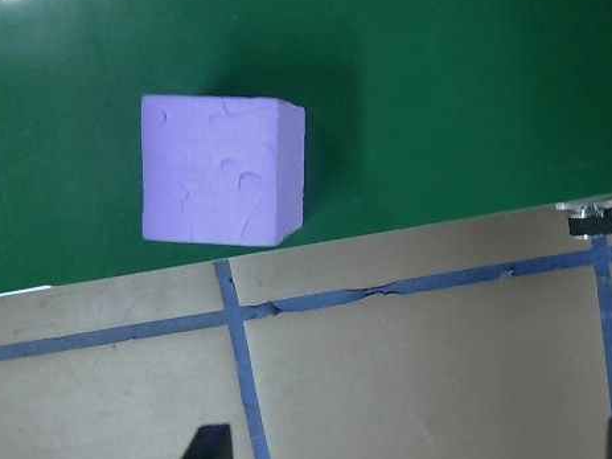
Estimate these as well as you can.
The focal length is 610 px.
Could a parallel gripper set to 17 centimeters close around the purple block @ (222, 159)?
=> yes
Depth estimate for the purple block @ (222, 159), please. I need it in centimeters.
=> 25.7 centimeters
